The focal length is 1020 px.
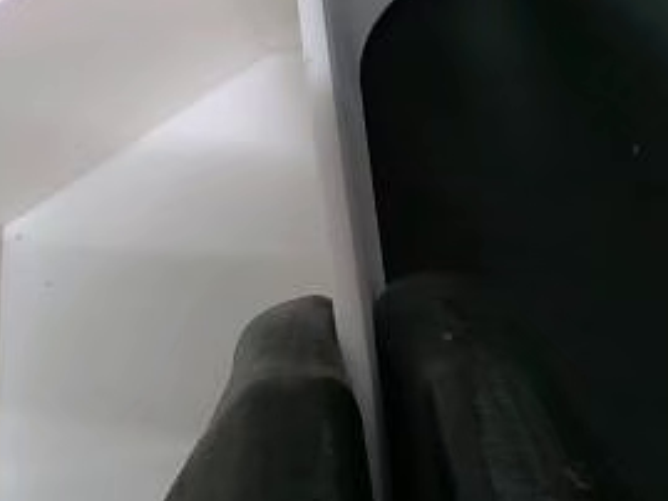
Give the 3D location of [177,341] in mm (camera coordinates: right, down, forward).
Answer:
(-22, 13, 143)

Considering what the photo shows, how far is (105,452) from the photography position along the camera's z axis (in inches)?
5.44

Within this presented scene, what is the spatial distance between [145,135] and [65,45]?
0.022 metres

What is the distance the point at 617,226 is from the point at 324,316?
0.063 meters

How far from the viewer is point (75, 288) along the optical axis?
0.152 m

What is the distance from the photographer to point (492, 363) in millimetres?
72

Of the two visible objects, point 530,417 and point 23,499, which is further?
point 23,499

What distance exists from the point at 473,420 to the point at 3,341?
0.340ft

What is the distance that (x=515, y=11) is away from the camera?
0.156m

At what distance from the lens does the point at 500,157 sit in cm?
14.5

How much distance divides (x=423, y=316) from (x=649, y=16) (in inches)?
3.44

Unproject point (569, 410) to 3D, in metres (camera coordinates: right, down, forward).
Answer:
(0.016, 0.011, 0.071)

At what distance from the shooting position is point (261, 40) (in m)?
0.153

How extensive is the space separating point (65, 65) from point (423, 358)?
0.090 meters

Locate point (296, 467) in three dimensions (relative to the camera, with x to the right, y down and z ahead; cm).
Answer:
(-0.2, 1.4, 6.3)

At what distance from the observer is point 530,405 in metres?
0.069

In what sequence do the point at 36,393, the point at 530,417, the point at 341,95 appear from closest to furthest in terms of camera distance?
the point at 530,417 < the point at 341,95 < the point at 36,393

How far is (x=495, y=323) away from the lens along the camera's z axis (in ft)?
0.260

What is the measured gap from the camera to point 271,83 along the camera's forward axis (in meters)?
0.154

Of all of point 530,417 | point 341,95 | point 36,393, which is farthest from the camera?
point 36,393

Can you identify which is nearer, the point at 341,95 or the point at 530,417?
the point at 530,417

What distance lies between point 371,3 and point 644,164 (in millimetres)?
46
